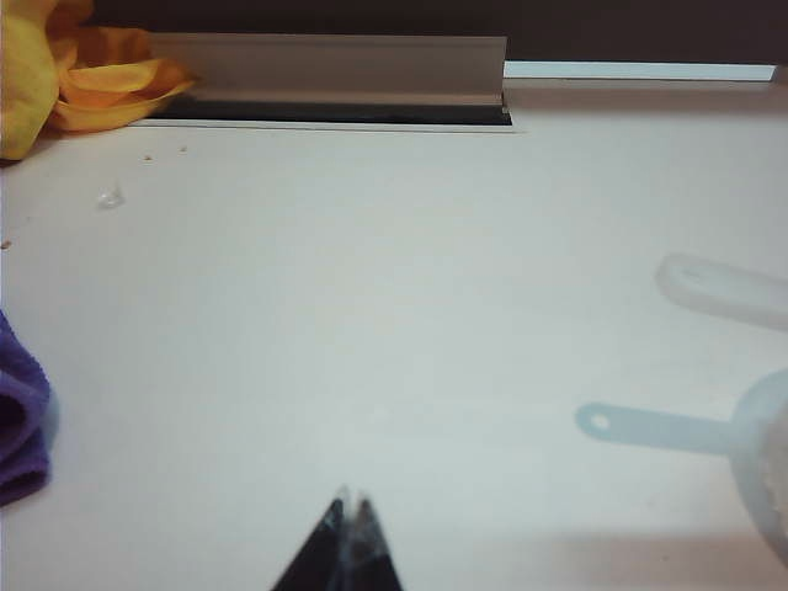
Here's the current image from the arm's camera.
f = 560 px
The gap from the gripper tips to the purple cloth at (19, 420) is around 20.3 centimeters.
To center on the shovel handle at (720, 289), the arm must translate right.
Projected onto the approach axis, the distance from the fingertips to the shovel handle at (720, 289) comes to 22.9 centimeters.
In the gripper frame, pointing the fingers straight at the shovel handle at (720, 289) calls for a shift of 19.3 centimeters to the right and 7.7 centimeters down.
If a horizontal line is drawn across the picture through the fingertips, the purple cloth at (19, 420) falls above it.
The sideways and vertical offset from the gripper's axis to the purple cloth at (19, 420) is 15.1 centimeters to the left and 7.8 centimeters down.
